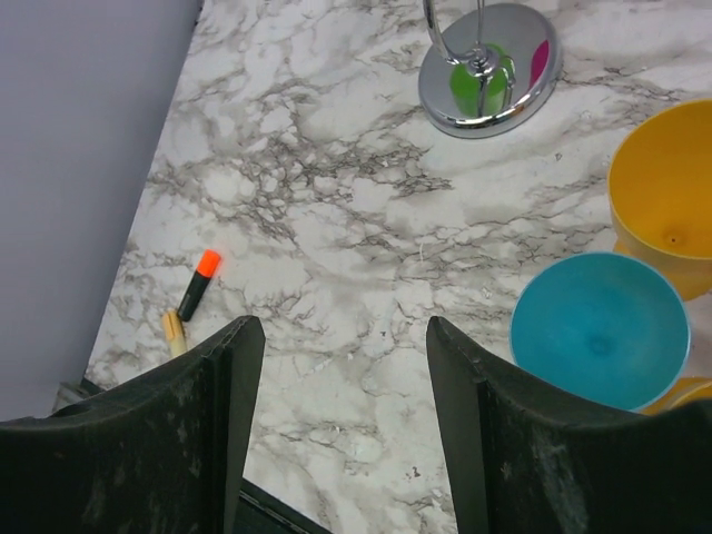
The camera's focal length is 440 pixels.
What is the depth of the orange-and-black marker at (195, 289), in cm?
63.0
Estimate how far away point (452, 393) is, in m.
0.105
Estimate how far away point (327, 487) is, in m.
0.457
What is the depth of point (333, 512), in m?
0.448
